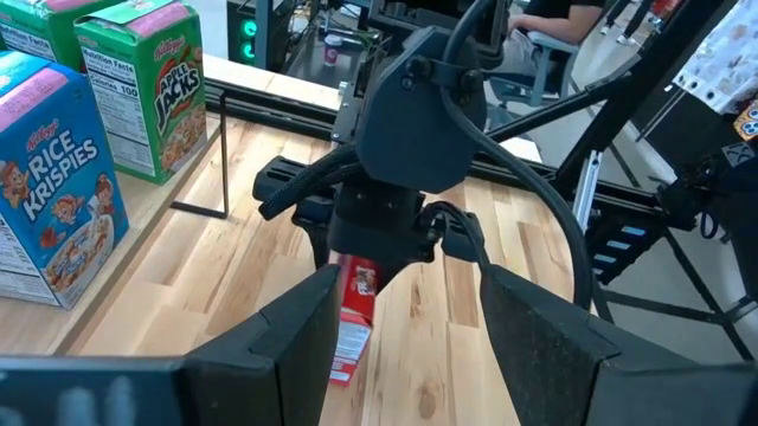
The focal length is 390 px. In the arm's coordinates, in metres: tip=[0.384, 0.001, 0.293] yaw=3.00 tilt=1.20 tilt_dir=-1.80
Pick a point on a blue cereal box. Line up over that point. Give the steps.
Blue cereal box: pixel (64, 224)
Going straight down, the gripper lands: below the picture
Gap right in the picture: about -0.168 m
Gap up in the picture: about 0.083 m
Picture right, in the arm's axes = (cos(yaw), sin(yaw)) = (cos(3.00), sin(3.00)) = (-0.990, 0.141)
Picture up, in the arm's axes = (-sin(yaw), cos(yaw)) = (-0.141, -0.990)
Move = gap right * picture right + gap up * picture up = -0.168 * (-0.990, 0.141) + 0.083 * (-0.141, -0.990) = (0.155, -0.106) m
New position = tip + move = (0.384, 0.001) + (0.155, -0.106) = (0.539, -0.105) m
Distance to move = sqrt(0.155^2 + (-0.106)^2) = 0.188 m
Lined up before the move (within 0.02 m)? 0.188 >= 0.02, so no
